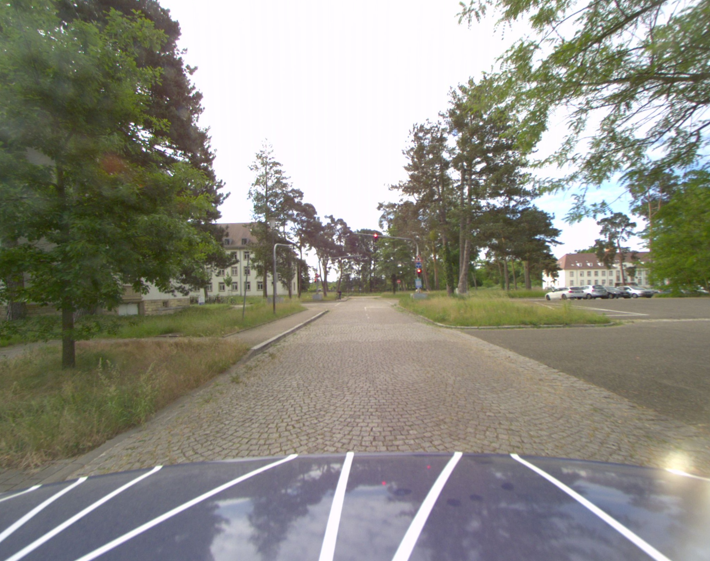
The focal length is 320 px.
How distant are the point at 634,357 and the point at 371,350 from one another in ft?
20.0

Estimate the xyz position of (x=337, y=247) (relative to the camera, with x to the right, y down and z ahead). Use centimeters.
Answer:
(-305, -539, 5349)

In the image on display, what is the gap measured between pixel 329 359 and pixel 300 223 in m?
43.2

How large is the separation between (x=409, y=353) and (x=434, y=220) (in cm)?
2621

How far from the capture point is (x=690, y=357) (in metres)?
7.22

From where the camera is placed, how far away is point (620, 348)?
829cm

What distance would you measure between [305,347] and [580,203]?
7.38 m

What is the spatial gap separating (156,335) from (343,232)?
213 feet

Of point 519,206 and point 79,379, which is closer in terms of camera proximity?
point 79,379

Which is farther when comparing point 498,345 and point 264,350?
point 498,345

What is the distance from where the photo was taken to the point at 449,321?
1454cm

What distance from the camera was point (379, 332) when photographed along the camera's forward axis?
1226cm

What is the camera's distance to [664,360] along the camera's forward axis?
7.00 metres

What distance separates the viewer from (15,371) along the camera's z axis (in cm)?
632

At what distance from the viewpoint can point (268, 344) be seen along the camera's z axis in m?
9.62

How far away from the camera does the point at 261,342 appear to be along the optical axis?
9.95m

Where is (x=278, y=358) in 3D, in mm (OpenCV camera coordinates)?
(-1995, 2020, 8185)

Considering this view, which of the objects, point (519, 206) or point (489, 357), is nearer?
point (489, 357)

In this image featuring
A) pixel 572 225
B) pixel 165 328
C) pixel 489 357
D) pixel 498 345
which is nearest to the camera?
pixel 572 225

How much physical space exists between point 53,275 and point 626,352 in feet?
38.2

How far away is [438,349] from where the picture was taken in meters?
8.81

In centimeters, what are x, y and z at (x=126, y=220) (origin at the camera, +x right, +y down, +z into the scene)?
(-457, -118, 638)

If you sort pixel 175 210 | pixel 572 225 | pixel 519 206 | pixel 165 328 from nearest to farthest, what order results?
pixel 572 225 → pixel 175 210 → pixel 165 328 → pixel 519 206
